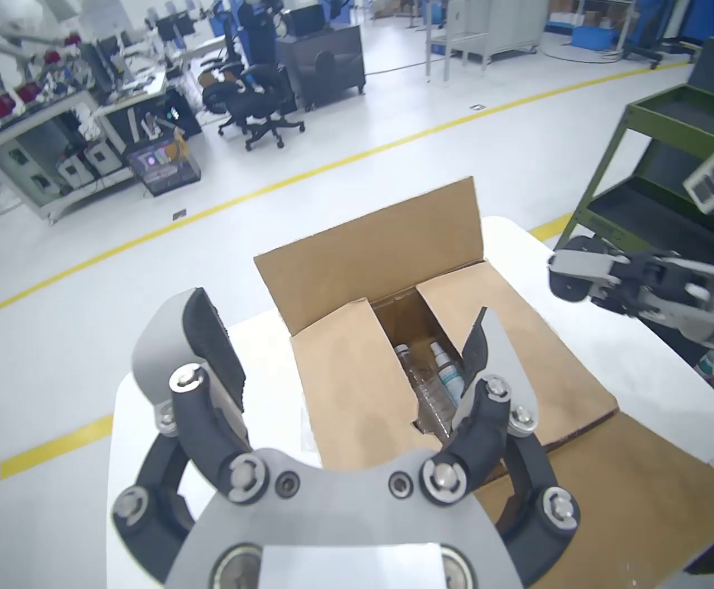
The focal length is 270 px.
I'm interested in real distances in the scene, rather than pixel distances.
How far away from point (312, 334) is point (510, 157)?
223.4 cm

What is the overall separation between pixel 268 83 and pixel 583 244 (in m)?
3.071

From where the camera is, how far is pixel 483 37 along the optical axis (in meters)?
2.910

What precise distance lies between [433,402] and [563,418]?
0.581 ft

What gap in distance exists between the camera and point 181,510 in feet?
0.232

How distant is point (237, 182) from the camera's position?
2243mm

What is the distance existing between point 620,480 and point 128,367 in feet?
5.671

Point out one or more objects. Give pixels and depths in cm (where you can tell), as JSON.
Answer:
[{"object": "teal label", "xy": [449, 378], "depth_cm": 41.8}, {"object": "clear bottle", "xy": [429, 390]}, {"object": "green metal cart", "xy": [659, 166]}]

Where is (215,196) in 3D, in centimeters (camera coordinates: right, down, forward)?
(-108.9, -83.0, 216.4)

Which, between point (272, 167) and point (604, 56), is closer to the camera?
point (272, 167)

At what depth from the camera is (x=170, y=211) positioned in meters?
2.127

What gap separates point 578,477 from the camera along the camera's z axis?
21.4cm

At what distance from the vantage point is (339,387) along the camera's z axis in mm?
314

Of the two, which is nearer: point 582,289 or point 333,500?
point 333,500

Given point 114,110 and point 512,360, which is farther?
point 114,110

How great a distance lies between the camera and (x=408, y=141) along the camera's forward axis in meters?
2.223

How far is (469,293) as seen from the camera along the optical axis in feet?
1.188

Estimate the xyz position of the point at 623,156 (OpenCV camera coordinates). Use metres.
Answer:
(1.923, -0.971, 1.668)
